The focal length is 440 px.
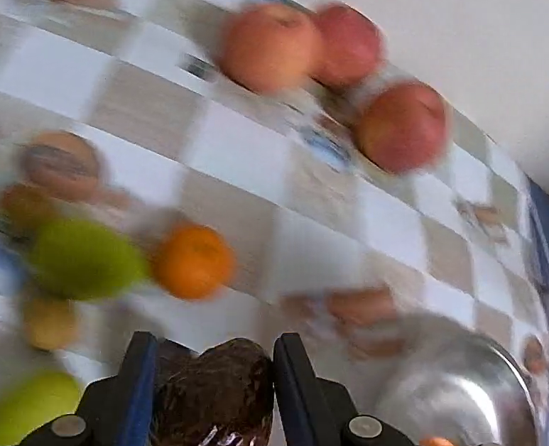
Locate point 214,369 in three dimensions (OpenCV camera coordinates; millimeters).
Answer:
(-15, 39, 111)

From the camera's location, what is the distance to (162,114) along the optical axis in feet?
0.853

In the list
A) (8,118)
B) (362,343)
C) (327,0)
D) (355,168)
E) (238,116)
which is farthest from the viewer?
(327,0)

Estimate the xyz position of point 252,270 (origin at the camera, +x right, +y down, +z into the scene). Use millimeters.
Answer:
(-13, 28, 251)

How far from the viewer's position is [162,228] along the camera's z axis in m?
0.233

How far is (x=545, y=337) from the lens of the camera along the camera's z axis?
0.394 meters

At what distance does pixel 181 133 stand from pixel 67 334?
142 millimetres

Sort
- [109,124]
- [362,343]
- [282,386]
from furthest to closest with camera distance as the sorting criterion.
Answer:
[362,343], [109,124], [282,386]

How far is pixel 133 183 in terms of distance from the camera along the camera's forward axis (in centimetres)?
23.3

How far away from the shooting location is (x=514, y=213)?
471 millimetres

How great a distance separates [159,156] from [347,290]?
145mm

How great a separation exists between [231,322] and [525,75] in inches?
17.49

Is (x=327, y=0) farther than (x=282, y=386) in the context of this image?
Yes

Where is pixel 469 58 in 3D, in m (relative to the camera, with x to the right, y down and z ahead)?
(0.224, -0.182, 0.433)

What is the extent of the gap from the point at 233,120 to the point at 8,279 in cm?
17.6

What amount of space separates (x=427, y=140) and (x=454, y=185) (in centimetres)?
11.9

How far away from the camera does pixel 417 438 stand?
26.9 centimetres

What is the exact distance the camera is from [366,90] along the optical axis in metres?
0.405

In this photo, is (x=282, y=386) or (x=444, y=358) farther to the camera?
(x=444, y=358)

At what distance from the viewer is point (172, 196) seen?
0.793ft

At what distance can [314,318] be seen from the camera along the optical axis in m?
0.261

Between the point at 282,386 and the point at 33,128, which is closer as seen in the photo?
the point at 282,386

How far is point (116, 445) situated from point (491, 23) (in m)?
0.488
